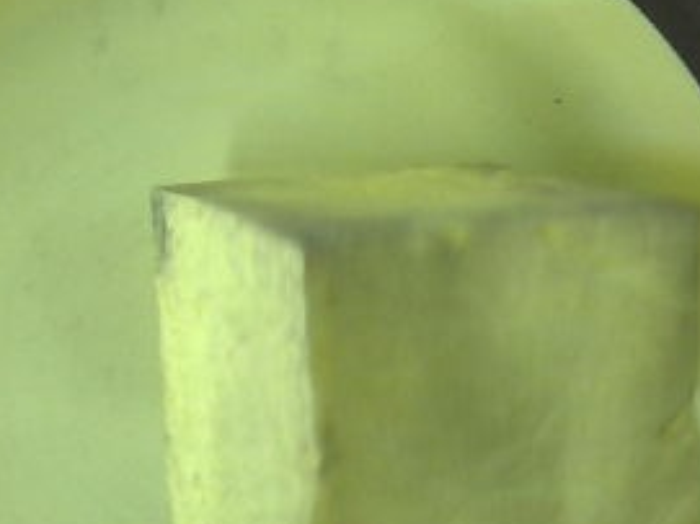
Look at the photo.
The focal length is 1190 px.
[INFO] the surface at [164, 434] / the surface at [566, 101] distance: 9.5 centimetres
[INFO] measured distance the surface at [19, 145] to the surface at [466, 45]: 8.0 centimetres
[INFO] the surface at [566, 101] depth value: 20.9 centimetres
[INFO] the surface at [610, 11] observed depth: 19.9 centimetres
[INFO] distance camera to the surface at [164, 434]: 22.3 centimetres
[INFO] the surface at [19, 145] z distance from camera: 20.5 centimetres
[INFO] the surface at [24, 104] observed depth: 20.3 centimetres
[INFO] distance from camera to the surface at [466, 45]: 20.6 centimetres
